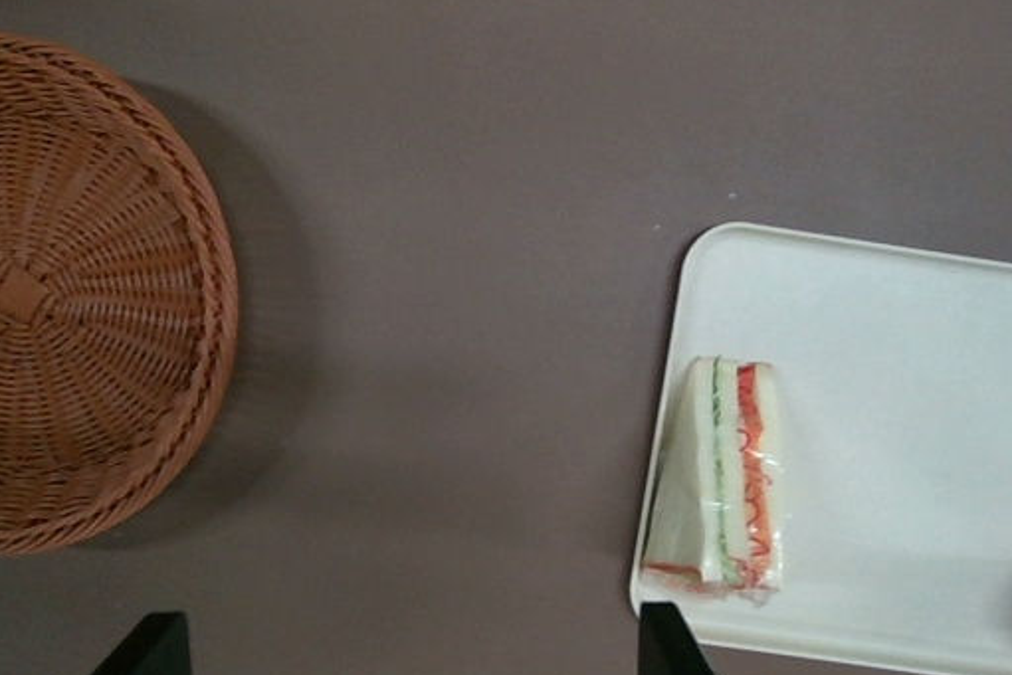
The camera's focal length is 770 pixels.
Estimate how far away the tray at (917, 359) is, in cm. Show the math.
True size: about 26.5 cm
Edge pixels: (888, 668), (946, 257)
Size in pixels = sqrt((946 - 888)^2 + (668 - 257)^2) = 415 px
Depth = focal length * true size / size in pixels = 770 * 26.5 / 415 = 49.2 cm
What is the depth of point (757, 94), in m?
0.47
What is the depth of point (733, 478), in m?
0.45
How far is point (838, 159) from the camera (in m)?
0.47
